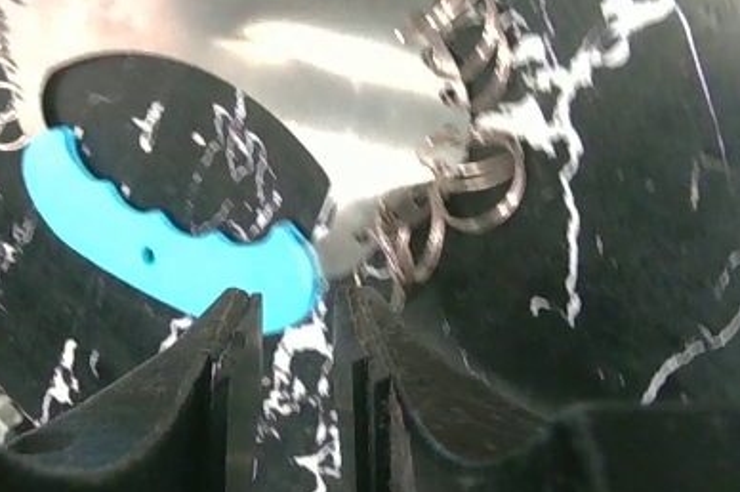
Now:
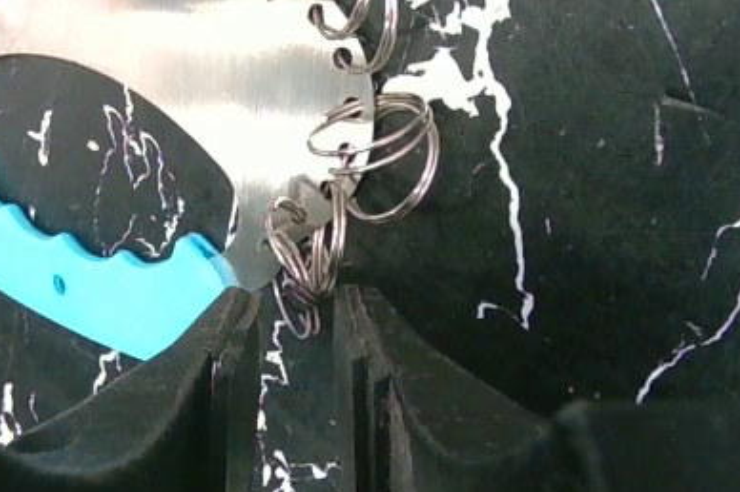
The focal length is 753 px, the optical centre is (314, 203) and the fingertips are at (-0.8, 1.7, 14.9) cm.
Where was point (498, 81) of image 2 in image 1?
[574, 130]
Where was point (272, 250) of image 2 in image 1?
[365, 243]
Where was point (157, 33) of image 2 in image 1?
[282, 53]
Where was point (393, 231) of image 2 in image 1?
[471, 237]
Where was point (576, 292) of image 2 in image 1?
[615, 298]
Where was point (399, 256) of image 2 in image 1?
[471, 257]
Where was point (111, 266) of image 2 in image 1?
[205, 243]
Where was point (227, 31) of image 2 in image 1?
[348, 60]
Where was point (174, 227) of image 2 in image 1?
[268, 215]
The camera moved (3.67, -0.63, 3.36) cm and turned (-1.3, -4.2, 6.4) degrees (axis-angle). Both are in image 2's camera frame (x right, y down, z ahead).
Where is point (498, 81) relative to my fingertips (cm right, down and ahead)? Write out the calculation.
Same point in image 1: (574, 130)
Lens distortion: small
Without the rotation = (574, 130) rotated by (1.3, 4.2, -6.4) degrees = (627, 78)
Disparity in x = 627 - 498 = 129 px
Pixels from centre = 627 - 314 = 313 px
Depth = (focal length * move right - pixels from centre * move ahead) / disparity = (753 * 3.67 - 313 * 3.36) / 129 = (2763.51 - 1051.68) / 129 = 1711.83 / 129 = 13.3 cm
Right of the camera = (x - centre x) * depth / focal length = (498 - 314) * 13.3 / 753 = 3.2 cm
Down from the camera = (y - centre y) * depth / focal length = (81 - 203) * 13.3 / 753 = -2.2 cm
Offset = (right, down, depth) - fingertips = (3.2, -2.2, 13.3) - (-0.8, 1.7, 14.9) = (4.0, -3.9, -1.6) cm
If I closed now, would that point be between the fingertips? no
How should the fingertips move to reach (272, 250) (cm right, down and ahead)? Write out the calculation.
Same point in image 1: (365, 243)
Lens distortion: small
Without the rotation = (365, 243) rotated by (1.3, 4.2, -6.4) degrees = (424, 217)
Disparity in x = 424 - 272 = 152 px
Pixels from centre = 424 - 314 = 110 px
Depth = (focal length * move right - pixels from centre * move ahead) / disparity = (753 * 3.67 - 110 * 3.36) / 152 = (2763.51 - 369.6) / 152 = 2393.91 / 152 = 15.7 cm
Right of the camera = (x - centre x) * depth / focal length = (272 - 314) * 15.7 / 753 = -0.9 cm
Down from the camera = (y - centre y) * depth / focal length = (250 - 203) * 15.7 / 753 = 1.0 cm
Offset = (right, down, depth) - fingertips = (-0.9, 1.0, 15.7) - (-0.8, 1.7, 14.9) = (-0.1, -0.7, 0.8) cm
If I closed now, would that point be between the fingertips? maybe
